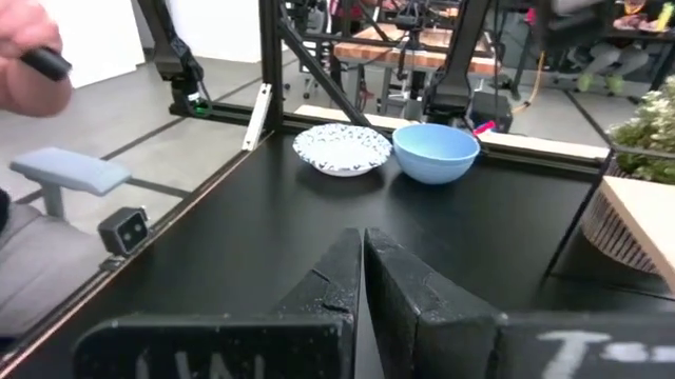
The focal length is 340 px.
Query: Check whether the distance from the camera to the spot at column 186, row 179 exceeds 430 cm.
A: No
B: Yes
Result: A
Query: What distance is the spot at column 645, row 167 from the camera at?
A: 22.9 cm
B: 41.5 cm
Result: B
Query: Determine whether the spot at column 94, row 284 is located at a distance greater than 90 cm from the camera.
A: Yes
B: No
Result: B
Query: Depth estimate for the spot at column 596, row 87, please.
A: 436.3 cm
B: 198.9 cm
Result: A
Query: How far back from the lens is the spot at column 334, row 185?
A: 118.8 cm
B: 19.3 cm
C: 35.4 cm
D: 64.9 cm
Result: D
Query: whether the spot at column 94, row 305 is farther from the viewer than the spot at column 339, row 225
A: No
B: Yes
Result: A
